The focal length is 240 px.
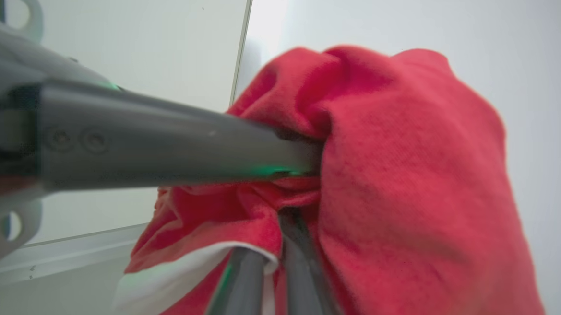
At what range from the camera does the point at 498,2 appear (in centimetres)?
39.5

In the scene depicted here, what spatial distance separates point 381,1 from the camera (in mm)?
558

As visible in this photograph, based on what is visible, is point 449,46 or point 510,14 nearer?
point 510,14

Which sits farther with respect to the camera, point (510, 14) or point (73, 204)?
point (73, 204)

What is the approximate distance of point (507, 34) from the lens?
0.388m

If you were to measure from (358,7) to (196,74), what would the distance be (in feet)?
1.411

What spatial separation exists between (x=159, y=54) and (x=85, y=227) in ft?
1.517

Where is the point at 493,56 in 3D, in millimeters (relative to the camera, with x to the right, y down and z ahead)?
(363, -173, 404)

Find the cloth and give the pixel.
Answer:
(405,170)

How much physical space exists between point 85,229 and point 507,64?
0.955 metres

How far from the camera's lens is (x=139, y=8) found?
48.2cm

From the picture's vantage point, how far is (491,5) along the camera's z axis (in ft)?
1.322

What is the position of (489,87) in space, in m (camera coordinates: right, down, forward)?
(0.362, -0.122, 0.409)

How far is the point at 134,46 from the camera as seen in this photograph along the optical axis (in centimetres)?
49.5

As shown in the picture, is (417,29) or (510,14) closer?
(510,14)

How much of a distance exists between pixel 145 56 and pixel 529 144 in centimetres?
73.3

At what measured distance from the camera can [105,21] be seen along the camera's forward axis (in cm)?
45.1

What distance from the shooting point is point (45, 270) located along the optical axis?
49.8cm
